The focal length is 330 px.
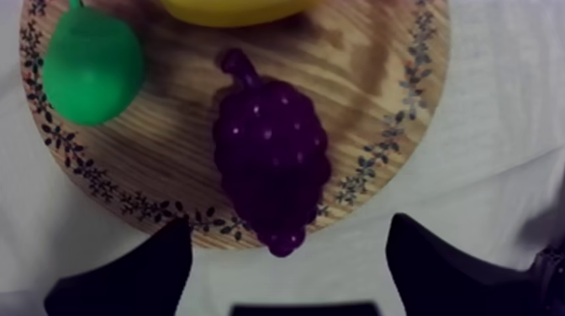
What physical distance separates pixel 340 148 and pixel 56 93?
191 mm

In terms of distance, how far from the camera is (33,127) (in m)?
0.207

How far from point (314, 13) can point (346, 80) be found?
0.052 metres

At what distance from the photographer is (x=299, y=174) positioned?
0.183 metres

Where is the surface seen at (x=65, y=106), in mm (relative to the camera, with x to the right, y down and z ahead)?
(-124, -31, 154)

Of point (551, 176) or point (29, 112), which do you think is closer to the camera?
point (29, 112)

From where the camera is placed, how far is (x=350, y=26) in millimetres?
210

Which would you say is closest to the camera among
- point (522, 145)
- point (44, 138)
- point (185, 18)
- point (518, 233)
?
point (185, 18)

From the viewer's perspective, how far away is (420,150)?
246 mm

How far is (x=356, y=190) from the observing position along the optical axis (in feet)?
0.780

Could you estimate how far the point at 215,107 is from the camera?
219 mm

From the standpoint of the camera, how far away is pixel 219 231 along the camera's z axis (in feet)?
0.780

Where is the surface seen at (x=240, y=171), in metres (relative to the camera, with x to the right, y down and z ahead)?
(-0.024, 0.006, 0.185)

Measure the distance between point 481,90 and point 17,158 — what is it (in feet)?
1.327

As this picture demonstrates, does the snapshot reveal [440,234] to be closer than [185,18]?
No

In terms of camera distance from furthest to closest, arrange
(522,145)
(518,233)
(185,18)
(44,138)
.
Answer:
1. (518,233)
2. (522,145)
3. (44,138)
4. (185,18)

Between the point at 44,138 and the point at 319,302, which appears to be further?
the point at 319,302

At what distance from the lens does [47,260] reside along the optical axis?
0.807 feet

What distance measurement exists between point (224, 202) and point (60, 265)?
18.6 cm

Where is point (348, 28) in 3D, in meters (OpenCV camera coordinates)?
(0.046, -0.092, 0.211)

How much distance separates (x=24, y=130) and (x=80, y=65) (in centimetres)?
12.6

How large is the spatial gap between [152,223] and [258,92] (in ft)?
0.431

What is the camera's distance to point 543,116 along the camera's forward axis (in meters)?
0.250
